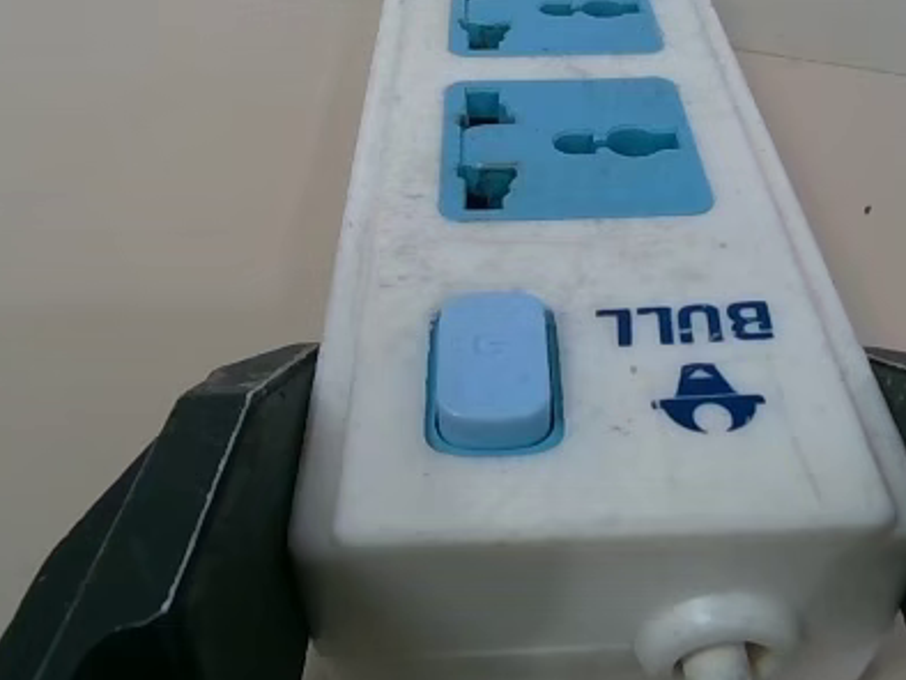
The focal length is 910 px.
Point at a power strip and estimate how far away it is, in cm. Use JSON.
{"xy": [605, 456], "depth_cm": 7.9}
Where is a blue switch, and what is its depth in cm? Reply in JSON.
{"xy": [493, 380], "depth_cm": 8.2}
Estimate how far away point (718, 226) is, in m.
0.102
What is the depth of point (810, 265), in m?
0.098
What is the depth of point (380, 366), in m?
0.087
